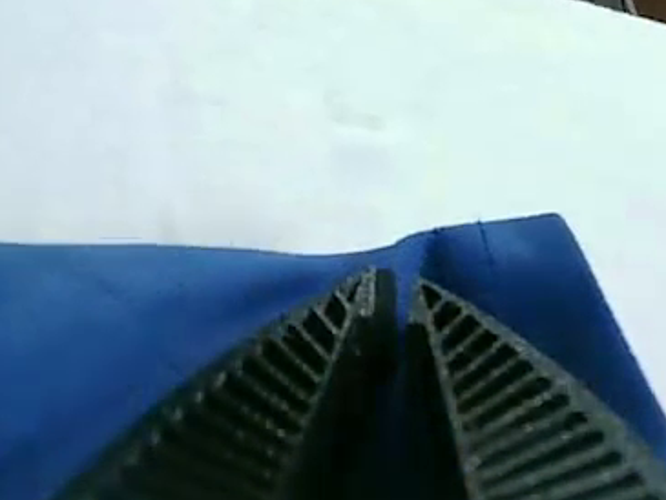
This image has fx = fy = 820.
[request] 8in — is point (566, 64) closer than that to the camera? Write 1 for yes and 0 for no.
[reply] 0
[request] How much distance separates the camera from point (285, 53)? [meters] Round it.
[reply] I'd say 0.22m.
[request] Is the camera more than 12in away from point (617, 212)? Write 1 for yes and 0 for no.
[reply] 0
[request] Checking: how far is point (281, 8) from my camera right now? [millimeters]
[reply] It's roughly 229mm from the lens.
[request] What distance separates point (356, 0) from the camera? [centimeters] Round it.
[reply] It's 24cm away.
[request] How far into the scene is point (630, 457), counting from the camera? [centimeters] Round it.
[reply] About 9cm from the camera.
